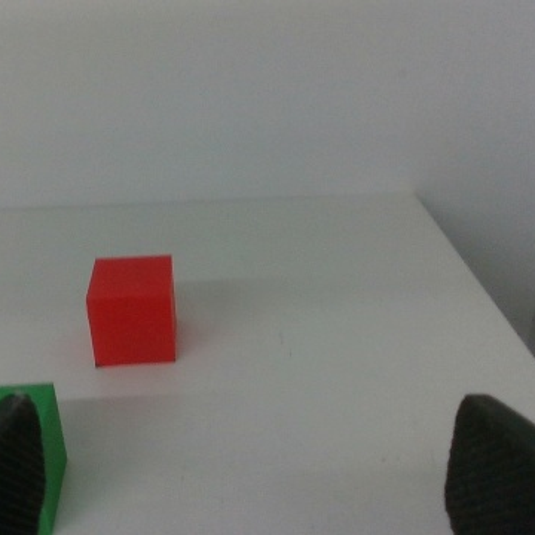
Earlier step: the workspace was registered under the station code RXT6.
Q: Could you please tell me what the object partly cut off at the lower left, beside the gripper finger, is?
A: A green block
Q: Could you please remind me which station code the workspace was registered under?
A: RXT6
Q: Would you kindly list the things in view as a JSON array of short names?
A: ["red cube", "green block", "left black gripper finger", "right black gripper finger", "white surface", "white wall"]
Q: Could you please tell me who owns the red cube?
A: Sorry, the photo can't tell me that.
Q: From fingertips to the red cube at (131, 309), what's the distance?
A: Distance from the claw tips to the red cube at (131, 309) is estimated at 27.8 cm.
